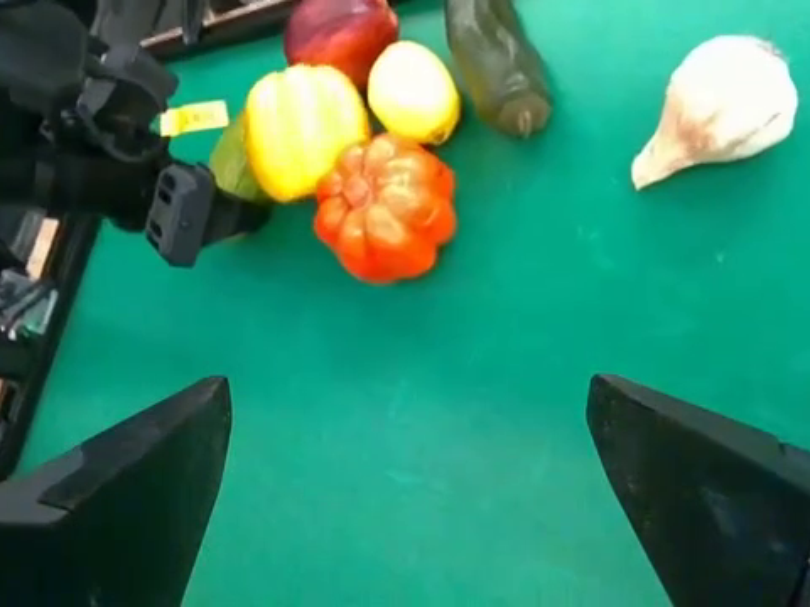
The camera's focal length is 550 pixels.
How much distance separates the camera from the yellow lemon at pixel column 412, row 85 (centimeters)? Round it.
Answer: Depth: 31 centimeters.
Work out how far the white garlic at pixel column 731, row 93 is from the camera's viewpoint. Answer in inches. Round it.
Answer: The camera is 8 inches from the white garlic at pixel column 731, row 93.
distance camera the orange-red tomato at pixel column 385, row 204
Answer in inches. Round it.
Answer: Roughly 11 inches from the viewpoint.
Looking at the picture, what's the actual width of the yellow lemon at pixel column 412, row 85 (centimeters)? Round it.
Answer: Somewhere near 6 centimeters.
